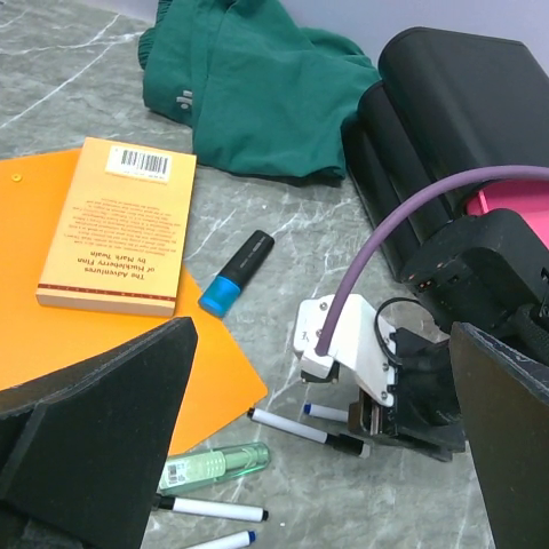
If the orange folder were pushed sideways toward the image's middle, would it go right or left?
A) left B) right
B
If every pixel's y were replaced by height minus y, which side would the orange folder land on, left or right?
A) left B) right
A
